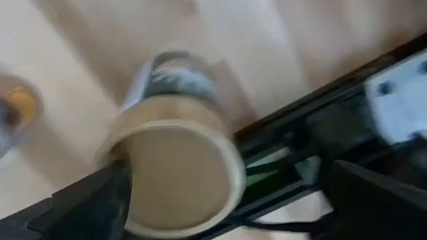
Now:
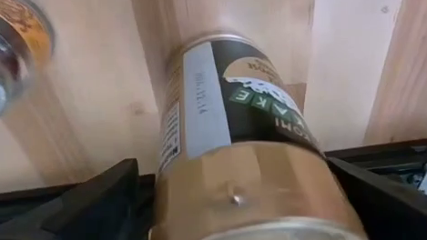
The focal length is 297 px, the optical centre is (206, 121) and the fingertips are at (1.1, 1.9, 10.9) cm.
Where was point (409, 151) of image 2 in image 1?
[351, 79]
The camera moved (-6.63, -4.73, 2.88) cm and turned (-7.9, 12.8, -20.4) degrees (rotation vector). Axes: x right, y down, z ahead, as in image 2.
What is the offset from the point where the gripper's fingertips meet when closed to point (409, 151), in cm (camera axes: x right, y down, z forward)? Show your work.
Same point in image 1: (351, 79)
Lens distortion: small
Without the rotation = (351, 79) rotated by (7.9, -12.8, 20.4) degrees = (291, 81)
Parallax in x = 291 - 409 = -118 px
Pixels from centre = 291 - 206 = 85 px
Depth = (focal length * move right - pixels from centre * move ahead) / parallax = (297 * (-6.63) - 85 * 2.88) / (-118) = (-1969.11 - 244.8) / (-118) = -2213.91 / (-118) = 18.8 cm
Right of the camera ~ 13.0 cm
Down from the camera ~ 1.9 cm
Offset = (right, down, depth) - fingertips = (13.0, 1.9, 18.8) - (1.1, 1.9, 10.9) = (11.9, 0.0, 7.9) cm
Is that point where the fingertips would close? no
